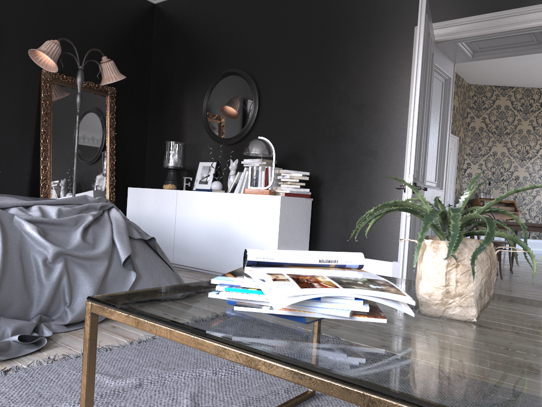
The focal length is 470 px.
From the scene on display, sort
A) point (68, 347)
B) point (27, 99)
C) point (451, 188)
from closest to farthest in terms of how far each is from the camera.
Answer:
point (68, 347)
point (27, 99)
point (451, 188)

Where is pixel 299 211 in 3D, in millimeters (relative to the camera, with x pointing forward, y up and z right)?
(4737, 12, 291)

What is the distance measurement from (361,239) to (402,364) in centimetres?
393

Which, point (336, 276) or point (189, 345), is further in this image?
point (336, 276)

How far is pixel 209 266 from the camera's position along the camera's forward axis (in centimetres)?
501

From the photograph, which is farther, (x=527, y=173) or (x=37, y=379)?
(x=527, y=173)

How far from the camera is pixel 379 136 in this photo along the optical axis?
457 cm

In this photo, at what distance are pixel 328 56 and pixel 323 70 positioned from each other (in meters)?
0.15

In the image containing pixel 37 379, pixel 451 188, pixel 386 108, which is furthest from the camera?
pixel 451 188

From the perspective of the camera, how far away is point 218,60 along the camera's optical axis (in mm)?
5914

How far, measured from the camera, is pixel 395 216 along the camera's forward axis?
14.6 feet

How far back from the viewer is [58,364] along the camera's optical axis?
7.14 feet

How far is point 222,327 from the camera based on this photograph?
0.95 m

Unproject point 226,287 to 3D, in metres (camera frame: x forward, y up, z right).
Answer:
(1.03, -0.16, -0.10)

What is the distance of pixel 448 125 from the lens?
479 centimetres

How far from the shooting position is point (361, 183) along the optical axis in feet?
15.3

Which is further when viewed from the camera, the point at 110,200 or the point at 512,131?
the point at 512,131

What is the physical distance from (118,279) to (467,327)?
2514 millimetres

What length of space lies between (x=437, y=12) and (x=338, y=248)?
7.85 feet

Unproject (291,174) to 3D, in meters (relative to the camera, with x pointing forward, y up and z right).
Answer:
(4.75, 0.39, 0.21)

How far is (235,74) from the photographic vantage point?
5674 millimetres

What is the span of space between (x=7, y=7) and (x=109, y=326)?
420 centimetres

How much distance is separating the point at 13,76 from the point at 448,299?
18.2 feet
